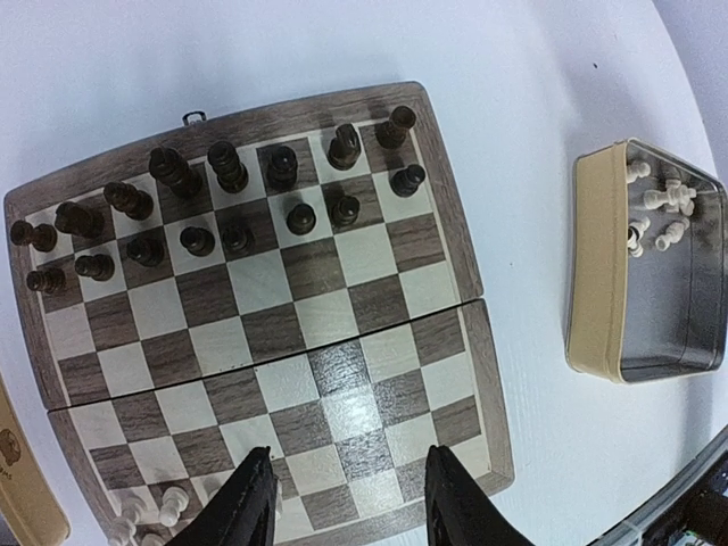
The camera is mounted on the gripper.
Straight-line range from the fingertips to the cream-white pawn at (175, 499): 16 cm.
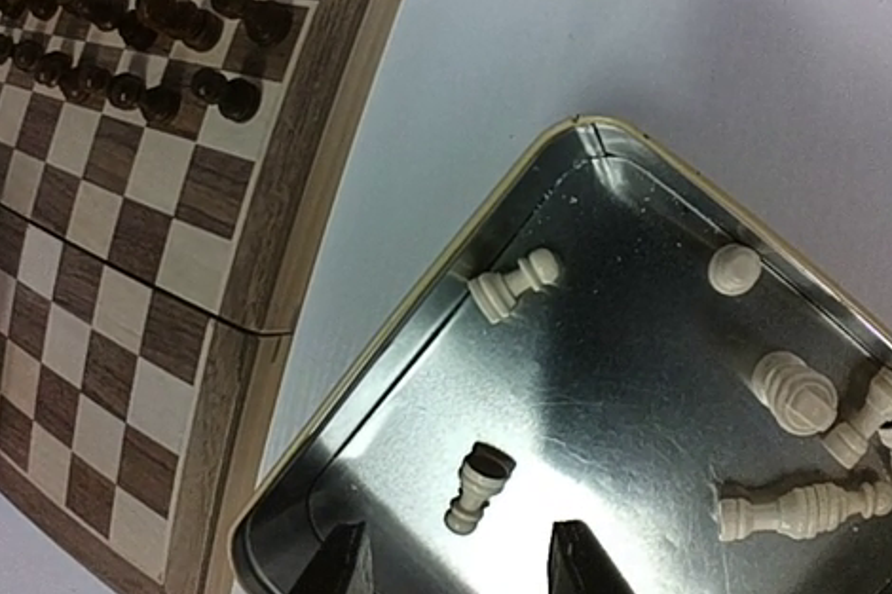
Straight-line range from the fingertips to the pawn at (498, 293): 12 cm.
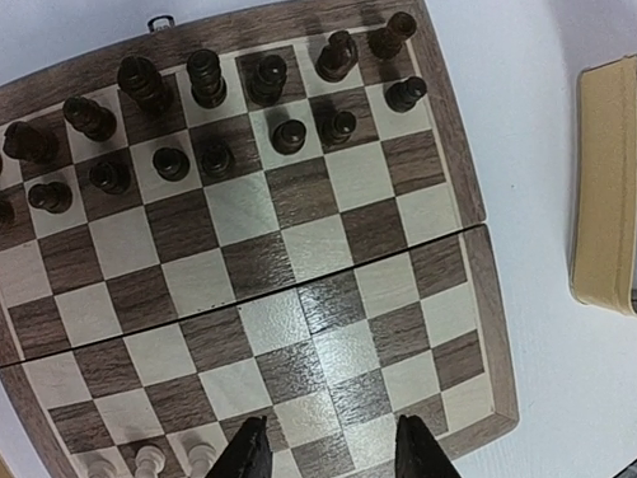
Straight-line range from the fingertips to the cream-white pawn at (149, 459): 15 cm.
